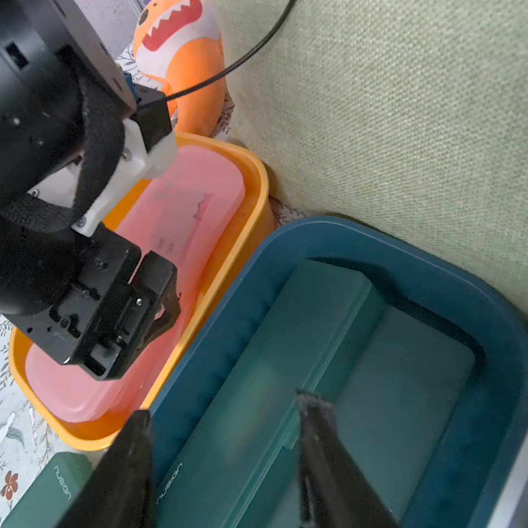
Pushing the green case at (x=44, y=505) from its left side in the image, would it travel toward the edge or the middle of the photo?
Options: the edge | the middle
the middle
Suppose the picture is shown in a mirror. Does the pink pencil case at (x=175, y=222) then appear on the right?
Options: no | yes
yes
